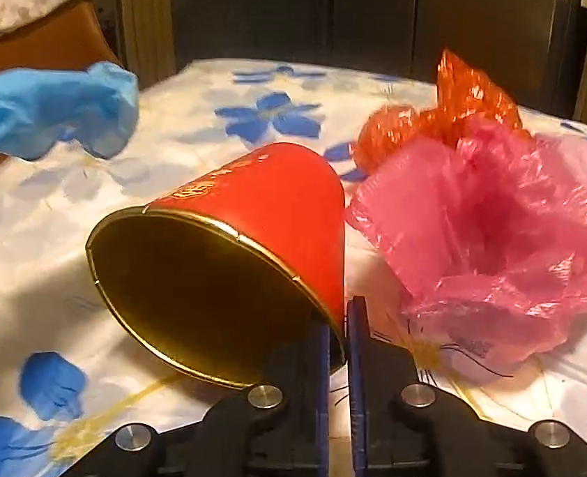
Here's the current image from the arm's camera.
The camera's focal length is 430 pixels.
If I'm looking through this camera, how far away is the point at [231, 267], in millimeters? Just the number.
166
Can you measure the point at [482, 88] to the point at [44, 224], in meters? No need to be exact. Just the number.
0.28
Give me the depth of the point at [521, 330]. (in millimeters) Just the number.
129
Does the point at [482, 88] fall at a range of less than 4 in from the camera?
No
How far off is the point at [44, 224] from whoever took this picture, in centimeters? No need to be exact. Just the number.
22
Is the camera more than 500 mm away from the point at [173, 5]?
Yes
